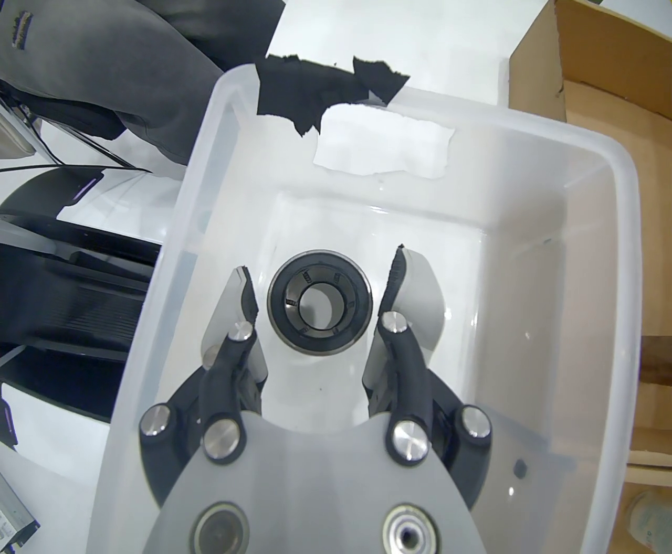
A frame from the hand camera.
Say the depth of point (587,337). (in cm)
10.3
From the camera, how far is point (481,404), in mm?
164
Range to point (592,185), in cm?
11.3
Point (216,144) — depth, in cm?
11.0
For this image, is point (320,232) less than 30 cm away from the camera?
yes
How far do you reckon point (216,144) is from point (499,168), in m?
0.146
